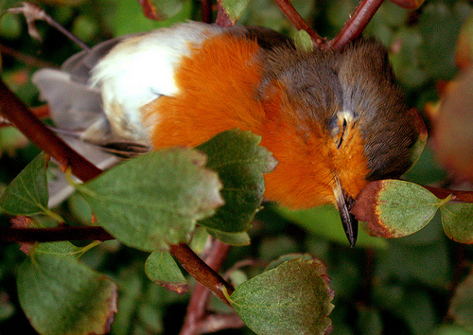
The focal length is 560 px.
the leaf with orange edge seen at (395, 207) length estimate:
2 centimeters.
